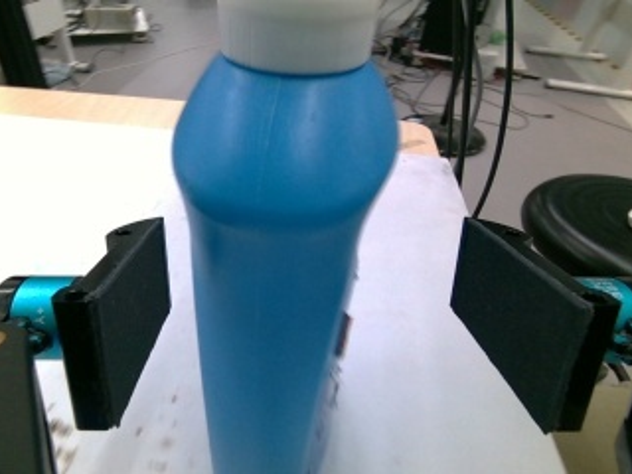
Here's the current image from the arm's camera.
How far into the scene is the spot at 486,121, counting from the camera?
2404 mm.
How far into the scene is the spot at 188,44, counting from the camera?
2779 mm.
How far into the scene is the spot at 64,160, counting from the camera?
369 mm.
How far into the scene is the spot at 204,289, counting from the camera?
100 mm.
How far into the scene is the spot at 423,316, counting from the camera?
273 mm.
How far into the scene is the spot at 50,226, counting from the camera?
300 mm.
